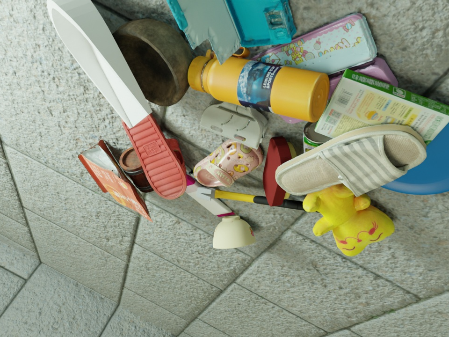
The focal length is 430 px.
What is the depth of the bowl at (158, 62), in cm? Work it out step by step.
Edges: (132, 20), (175, 103)
Real size across the view ≈ 17.0 cm
Size in pixels = √((175 − 132)² + (103 − 20)²) = 93 px
Depth = focal length × real size / size in pixels = 430 × 17.0 / 93 = 78.6 cm
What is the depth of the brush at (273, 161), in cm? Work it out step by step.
Edges: (283, 136), (271, 206)
Real size across the view ≈ 14.6 cm
Size in pixels = √((283 − 271)² + (206 − 136)²) = 71 px
Depth = focal length × real size / size in pixels = 430 × 14.6 / 71 = 88.4 cm
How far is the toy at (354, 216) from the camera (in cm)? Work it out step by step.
Edges: (308, 193), (364, 249)
Real size across the view ≈ 16.4 cm
Size in pixels = √((364 − 308)² + (249 − 193)²) = 79 px
Depth = focal length × real size / size in pixels = 430 × 16.4 / 79 = 89.3 cm
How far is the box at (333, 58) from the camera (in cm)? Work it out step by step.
Edges: (252, 59), (361, 14)
Real size across the view ≈ 19.1 cm
Size in pixels = √((361 − 252)² + (59 − 14)²) = 118 px
Depth = focal length × real size / size in pixels = 430 × 19.1 / 118 = 69.6 cm
